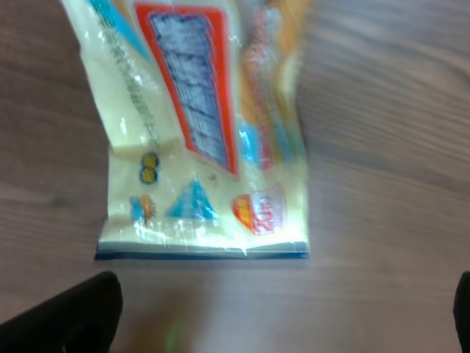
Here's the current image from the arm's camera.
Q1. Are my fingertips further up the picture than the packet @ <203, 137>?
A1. No.

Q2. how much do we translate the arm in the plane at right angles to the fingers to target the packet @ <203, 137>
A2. Left by 42 millimeters, then up by 16 millimeters.

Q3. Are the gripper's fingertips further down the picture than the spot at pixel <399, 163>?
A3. Yes.

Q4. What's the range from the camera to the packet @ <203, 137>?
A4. 171 millimeters.

